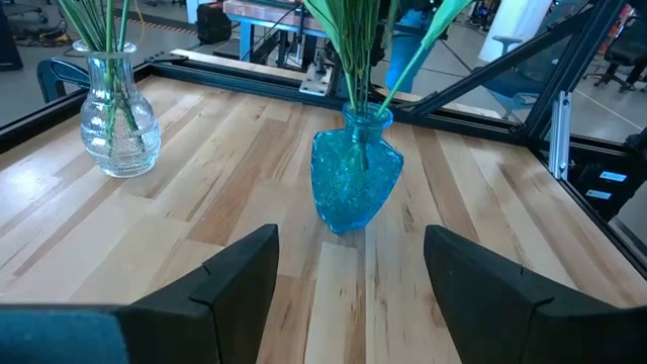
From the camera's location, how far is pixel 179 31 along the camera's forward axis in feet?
12.620

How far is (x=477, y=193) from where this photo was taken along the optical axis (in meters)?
0.451

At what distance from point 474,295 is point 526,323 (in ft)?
0.054

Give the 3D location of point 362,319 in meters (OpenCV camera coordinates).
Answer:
(0.030, 0.108, 0.262)

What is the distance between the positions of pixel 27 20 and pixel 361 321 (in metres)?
4.625

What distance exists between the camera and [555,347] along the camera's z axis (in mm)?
55

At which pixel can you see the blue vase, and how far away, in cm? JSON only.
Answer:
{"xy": [353, 182], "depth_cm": 29.7}

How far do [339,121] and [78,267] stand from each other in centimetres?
42.3

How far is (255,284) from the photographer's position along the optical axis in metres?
0.080

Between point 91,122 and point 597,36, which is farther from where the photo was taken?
point 597,36

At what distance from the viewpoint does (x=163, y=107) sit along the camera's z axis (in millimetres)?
510

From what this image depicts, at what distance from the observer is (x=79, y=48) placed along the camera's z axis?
11.41 inches

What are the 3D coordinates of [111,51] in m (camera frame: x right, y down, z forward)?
(-0.194, -0.121, 0.294)

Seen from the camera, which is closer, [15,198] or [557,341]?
[557,341]

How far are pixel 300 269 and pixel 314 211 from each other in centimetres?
8.4

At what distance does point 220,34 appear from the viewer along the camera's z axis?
356.8 centimetres

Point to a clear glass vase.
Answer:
[119,127]

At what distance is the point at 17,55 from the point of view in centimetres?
259.6

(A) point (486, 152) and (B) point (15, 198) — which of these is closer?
(B) point (15, 198)
